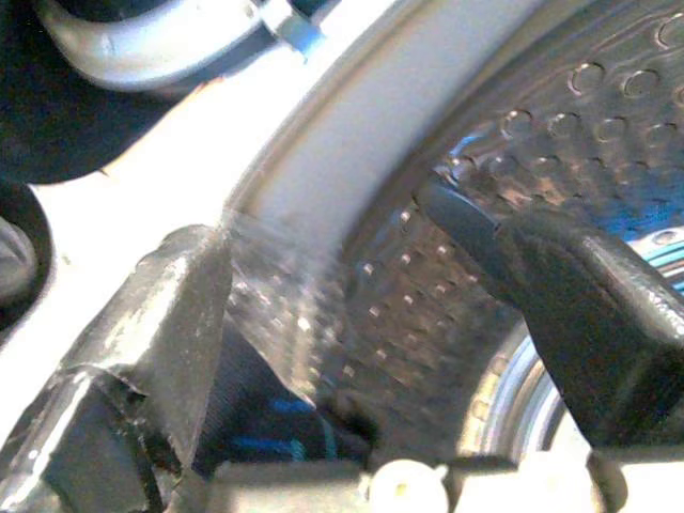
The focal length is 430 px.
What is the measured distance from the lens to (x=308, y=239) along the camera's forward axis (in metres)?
0.25

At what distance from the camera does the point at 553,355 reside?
8.2 cm

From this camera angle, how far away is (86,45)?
249 millimetres

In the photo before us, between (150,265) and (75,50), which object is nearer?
(150,265)

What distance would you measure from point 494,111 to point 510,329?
28.5cm

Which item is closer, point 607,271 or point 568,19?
point 607,271

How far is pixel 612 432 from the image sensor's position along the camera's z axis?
0.217ft

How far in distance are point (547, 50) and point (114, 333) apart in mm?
256

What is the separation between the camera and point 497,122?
0.26m

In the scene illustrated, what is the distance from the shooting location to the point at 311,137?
0.22m

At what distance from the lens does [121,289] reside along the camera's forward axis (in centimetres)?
6.7

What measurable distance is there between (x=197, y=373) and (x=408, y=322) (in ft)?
1.11

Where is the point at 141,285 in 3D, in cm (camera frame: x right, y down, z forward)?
(-3.1, 0.5, 6.6)

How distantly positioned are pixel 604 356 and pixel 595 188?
0.29m

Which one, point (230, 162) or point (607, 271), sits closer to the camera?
point (607, 271)

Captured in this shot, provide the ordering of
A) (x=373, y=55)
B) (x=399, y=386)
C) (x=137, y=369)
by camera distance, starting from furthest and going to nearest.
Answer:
(x=399, y=386), (x=373, y=55), (x=137, y=369)

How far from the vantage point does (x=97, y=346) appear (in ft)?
0.19

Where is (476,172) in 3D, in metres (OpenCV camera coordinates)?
(0.090, -0.053, 0.290)

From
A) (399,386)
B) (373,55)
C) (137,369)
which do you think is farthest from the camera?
(399,386)

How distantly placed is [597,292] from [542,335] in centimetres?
2.1

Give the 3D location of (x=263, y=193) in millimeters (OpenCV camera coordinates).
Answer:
(-40, -30, 222)

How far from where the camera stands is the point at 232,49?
21.6 centimetres

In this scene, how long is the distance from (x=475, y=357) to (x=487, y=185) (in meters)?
0.25
